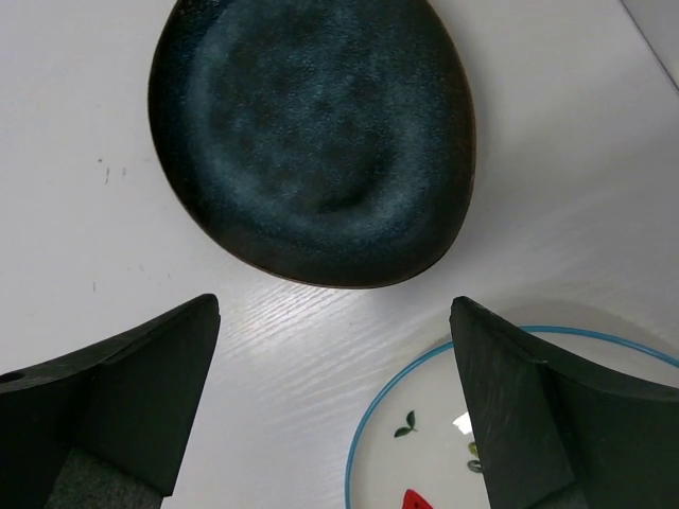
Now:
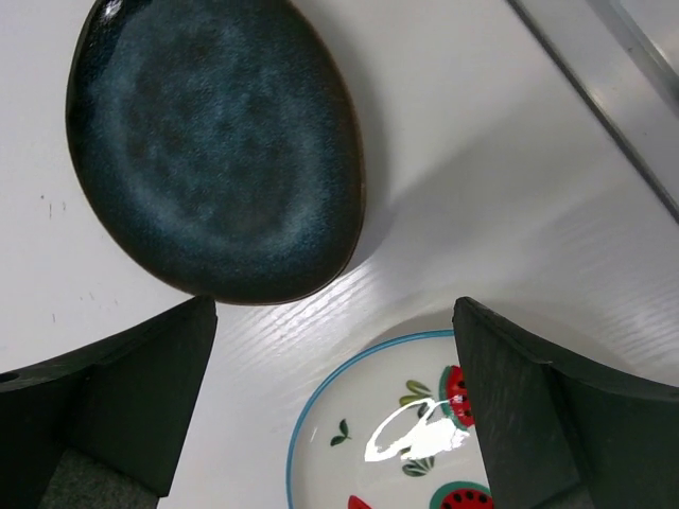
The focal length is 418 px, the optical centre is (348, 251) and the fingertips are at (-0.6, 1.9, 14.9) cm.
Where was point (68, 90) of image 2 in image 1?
[156, 53]
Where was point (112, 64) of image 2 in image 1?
[208, 31]
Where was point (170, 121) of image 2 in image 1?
[262, 95]
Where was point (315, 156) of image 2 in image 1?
[418, 145]
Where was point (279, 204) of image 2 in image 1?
[372, 188]
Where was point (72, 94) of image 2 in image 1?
[160, 57]
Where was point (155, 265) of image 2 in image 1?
[227, 239]
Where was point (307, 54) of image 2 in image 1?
[426, 43]
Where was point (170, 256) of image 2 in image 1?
[245, 231]
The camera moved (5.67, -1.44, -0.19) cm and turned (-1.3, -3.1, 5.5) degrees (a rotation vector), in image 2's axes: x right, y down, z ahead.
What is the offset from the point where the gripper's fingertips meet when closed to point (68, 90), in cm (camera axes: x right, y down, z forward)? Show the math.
Same point in image 1: (156, 53)
Lens distortion: small
Without the rotation = (156, 53) rotated by (1.3, 3.1, -5.5) degrees = (163, 64)
Disparity in x = 163 - 68 = 95 px
Pixels from centre = 163 - 348 = -185 px
Depth = (focal length × move right - pixels from centre × move ahead) / disparity = (418 × 5.67 - (-185) × (-0.19)) / 95 = (2370.06 - 35.15) / 95 = 2334.91 / 95 = 24.6 cm
Right of the camera ≈ -16.8 cm
Down from the camera ≈ -9.6 cm
Offset = (right, down, depth) - fingertips = (-16.8, -9.6, 24.6) - (-0.6, 1.9, 14.9) = (-16.2, -11.5, 9.7) cm
Between the fingers? no
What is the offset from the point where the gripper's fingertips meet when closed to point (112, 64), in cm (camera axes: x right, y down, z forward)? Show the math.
Same point in image 1: (208, 31)
Lens distortion: small
Without the rotation = (208, 31) rotated by (1.3, 3.1, -5.5) degrees = (211, 36)
Disparity in x = 211 - 112 = 99 px
Pixels from centre = 211 - 348 = -137 px
Depth = (focal length × move right - pixels from centre × move ahead) / disparity = (418 × 5.67 - (-137) × (-0.19)) / 99 = (2370.06 - 26.03) / 99 = 2344.03 / 99 = 23.7 cm
Right of the camera ≈ -13.6 cm
Down from the camera ≈ -10.7 cm
Offset = (right, down, depth) - fingertips = (-13.6, -10.7, 23.7) - (-0.6, 1.9, 14.9) = (-13.0, -12.6, 8.8) cm
Between the fingers? no
